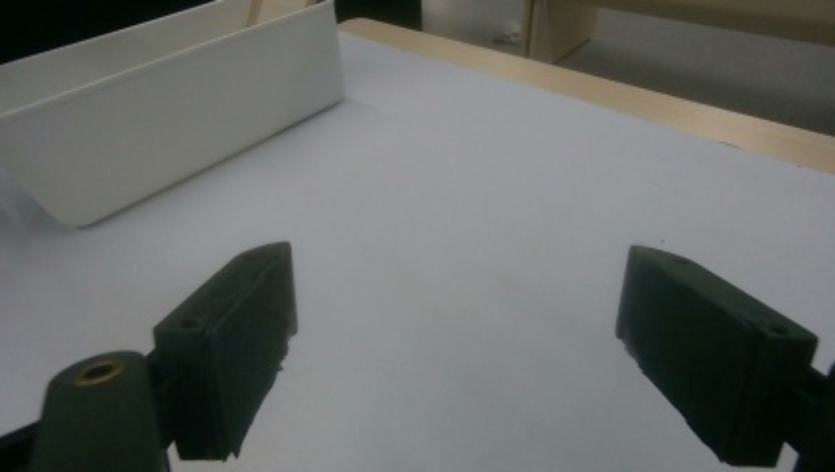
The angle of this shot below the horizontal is 45°.
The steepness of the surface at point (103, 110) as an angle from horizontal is 89°.
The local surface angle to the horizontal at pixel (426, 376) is 0°.
